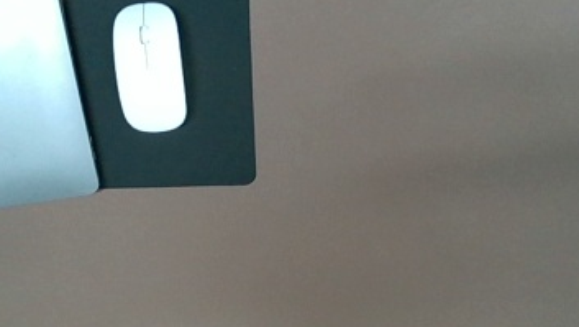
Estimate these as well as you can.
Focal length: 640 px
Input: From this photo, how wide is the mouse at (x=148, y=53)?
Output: Approx. 5.9cm.
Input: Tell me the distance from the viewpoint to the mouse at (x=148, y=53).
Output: Approx. 56.1cm.
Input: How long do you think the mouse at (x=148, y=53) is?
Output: Approx. 11.6cm.
